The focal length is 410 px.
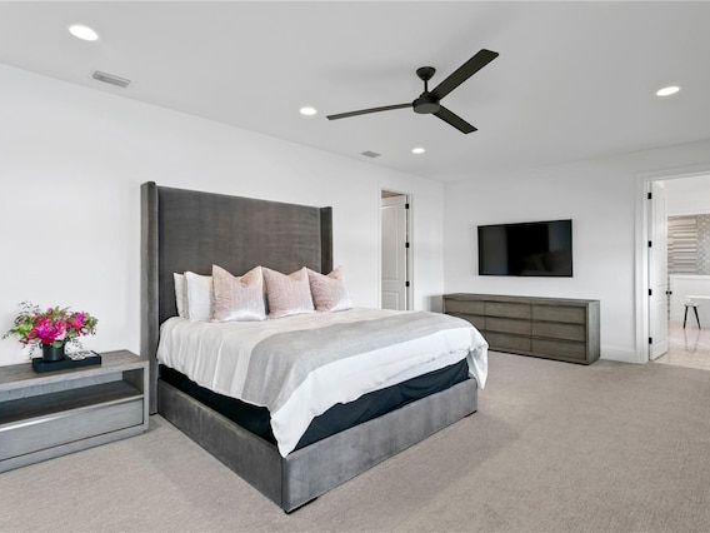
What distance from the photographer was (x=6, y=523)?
1.98 meters

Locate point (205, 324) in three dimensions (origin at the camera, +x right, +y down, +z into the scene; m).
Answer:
(-1.11, 0.43, 3.08)

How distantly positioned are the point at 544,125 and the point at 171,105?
3.51 meters

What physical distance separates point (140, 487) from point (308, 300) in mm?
1954

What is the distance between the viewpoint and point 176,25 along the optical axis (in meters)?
2.41

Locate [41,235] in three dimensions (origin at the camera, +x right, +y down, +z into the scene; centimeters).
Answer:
(-227, -22, 305)

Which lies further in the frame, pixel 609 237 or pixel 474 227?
pixel 474 227

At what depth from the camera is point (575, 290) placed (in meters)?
5.46

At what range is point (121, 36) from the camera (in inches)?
100

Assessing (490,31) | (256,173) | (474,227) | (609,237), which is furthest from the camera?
(474,227)

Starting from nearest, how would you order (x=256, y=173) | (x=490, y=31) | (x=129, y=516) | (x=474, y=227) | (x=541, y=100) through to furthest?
(x=129, y=516), (x=490, y=31), (x=541, y=100), (x=256, y=173), (x=474, y=227)

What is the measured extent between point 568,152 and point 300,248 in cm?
348

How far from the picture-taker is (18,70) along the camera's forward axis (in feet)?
9.77

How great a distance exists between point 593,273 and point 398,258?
8.94 feet

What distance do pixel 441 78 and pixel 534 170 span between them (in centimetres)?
345

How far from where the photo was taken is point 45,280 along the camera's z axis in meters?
3.06

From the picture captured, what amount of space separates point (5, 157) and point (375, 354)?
289 centimetres

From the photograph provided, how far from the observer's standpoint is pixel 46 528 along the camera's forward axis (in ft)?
6.36

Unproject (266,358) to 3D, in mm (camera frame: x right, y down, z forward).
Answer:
(-476, 498, 2235)

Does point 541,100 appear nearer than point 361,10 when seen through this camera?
No

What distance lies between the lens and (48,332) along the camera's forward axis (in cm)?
274

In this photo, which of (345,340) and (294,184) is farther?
(294,184)

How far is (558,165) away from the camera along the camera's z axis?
558 cm
